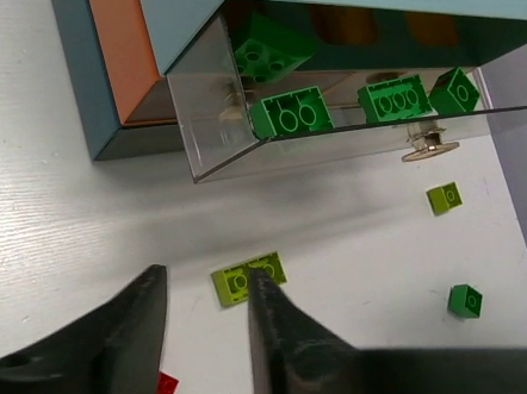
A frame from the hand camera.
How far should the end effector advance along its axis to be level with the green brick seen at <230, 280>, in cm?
Around 14.7 cm.

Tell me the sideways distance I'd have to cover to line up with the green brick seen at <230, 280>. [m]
Right 0.011 m.

